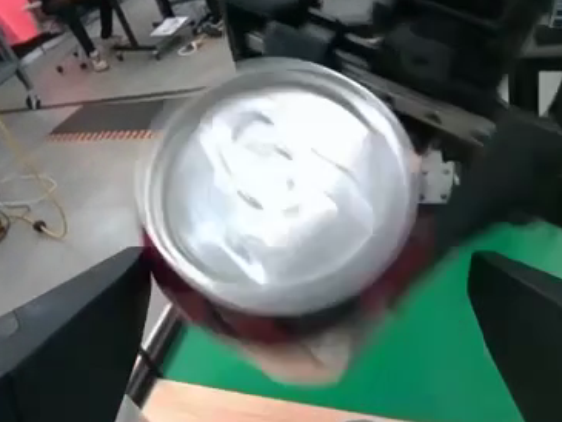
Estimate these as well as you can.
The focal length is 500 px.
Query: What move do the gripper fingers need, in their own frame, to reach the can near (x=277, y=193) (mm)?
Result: left 8 millimeters, up 18 millimeters, forward 1 millimeter
